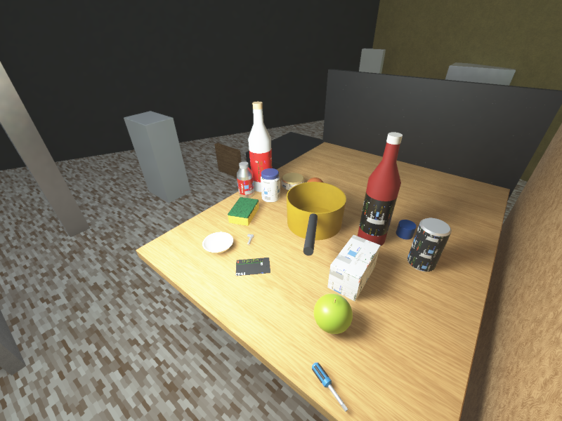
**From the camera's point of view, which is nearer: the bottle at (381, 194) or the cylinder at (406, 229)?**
The bottle.

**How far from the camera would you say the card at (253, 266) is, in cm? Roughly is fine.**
69 cm.

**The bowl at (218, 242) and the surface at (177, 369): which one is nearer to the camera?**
The bowl at (218, 242).

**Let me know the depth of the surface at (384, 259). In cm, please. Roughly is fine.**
70 cm.

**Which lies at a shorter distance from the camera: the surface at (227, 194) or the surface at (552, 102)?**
The surface at (552, 102).

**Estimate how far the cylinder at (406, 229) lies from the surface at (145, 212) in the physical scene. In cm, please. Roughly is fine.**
229 cm.

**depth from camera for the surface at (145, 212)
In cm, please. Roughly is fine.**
242 cm.

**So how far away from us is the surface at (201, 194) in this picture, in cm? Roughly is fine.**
267 cm.

